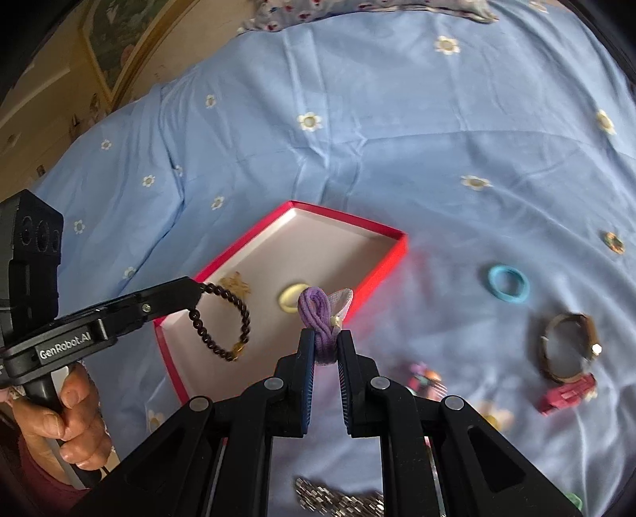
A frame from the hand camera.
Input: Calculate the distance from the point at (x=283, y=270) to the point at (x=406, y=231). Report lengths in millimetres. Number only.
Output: 162
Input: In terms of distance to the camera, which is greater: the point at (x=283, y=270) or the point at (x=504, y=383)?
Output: point at (x=283, y=270)
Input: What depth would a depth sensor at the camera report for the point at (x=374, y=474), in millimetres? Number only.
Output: 124
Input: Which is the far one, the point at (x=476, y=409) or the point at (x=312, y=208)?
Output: point at (x=312, y=208)
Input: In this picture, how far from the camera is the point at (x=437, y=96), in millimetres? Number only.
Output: 313
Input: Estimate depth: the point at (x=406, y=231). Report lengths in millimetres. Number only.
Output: 276
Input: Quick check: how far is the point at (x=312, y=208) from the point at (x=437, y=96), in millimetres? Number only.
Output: 311
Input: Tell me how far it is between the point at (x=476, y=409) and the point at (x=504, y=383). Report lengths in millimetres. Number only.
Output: 30
